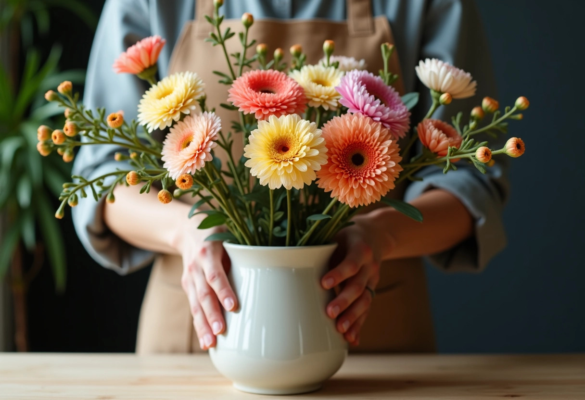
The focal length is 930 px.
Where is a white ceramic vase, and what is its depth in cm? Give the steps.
Pixel: (279, 321)
Edges: (278, 394), (281, 246)
Size in the image = sqrt((281 - 278)**2 + (394 - 246)**2) = 148 px
Physical size ~ 19.5 cm
Depth = focal length * physical size / size in the image = 930 * 19.5 / 148 = 122.5 cm
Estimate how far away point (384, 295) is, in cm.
173.0
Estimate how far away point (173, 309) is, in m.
1.732
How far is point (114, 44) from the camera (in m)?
1.707
